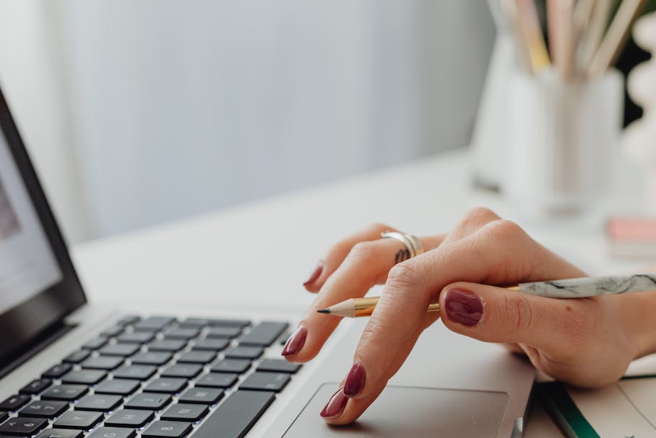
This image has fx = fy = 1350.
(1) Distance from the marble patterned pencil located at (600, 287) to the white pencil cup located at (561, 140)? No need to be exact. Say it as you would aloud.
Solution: thirty-four centimetres
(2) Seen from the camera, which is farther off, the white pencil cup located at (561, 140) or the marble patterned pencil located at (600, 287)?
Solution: the white pencil cup
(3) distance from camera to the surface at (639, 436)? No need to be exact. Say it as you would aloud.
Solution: fifty-three centimetres
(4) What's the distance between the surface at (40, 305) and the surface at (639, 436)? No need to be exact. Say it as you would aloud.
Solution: twenty-nine centimetres
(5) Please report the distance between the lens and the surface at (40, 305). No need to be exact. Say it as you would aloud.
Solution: sixty-five centimetres
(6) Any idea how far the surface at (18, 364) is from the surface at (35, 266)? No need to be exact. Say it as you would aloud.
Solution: seven centimetres
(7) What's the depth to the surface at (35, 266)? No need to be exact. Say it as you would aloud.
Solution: sixty-six centimetres
